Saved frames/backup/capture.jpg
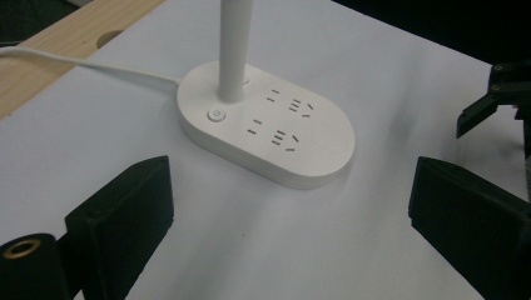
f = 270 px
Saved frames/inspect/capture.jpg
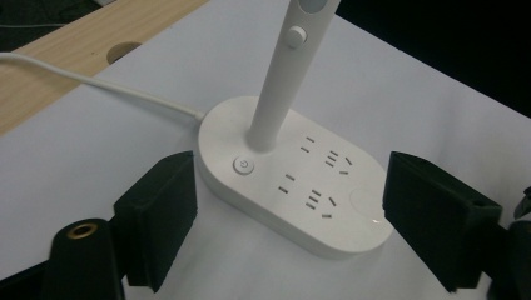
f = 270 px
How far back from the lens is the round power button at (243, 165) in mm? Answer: 212 mm
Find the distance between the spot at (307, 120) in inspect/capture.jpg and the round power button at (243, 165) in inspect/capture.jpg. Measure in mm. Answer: 79 mm
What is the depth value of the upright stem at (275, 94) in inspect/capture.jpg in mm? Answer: 168 mm
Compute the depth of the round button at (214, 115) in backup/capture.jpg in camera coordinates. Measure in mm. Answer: 248 mm
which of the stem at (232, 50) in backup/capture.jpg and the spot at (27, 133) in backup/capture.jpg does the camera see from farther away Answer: The spot at (27, 133) in backup/capture.jpg
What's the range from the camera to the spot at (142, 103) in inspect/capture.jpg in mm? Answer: 258 mm
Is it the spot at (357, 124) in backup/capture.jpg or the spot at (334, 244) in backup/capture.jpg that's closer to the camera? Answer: The spot at (334, 244) in backup/capture.jpg
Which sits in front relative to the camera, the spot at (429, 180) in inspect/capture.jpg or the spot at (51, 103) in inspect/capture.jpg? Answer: The spot at (429, 180) in inspect/capture.jpg
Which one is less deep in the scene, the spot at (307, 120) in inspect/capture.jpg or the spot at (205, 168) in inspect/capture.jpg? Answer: The spot at (205, 168) in inspect/capture.jpg
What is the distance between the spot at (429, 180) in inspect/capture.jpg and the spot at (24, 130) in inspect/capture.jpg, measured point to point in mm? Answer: 285 mm
